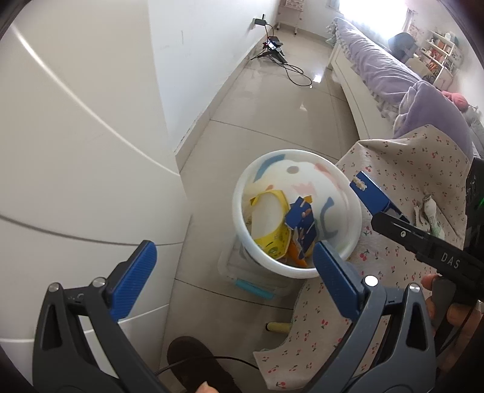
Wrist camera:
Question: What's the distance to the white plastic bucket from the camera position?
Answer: 30.2 centimetres.

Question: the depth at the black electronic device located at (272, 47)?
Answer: 104.1 centimetres.

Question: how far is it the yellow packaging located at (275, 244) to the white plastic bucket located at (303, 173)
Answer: 13.0 centimetres.

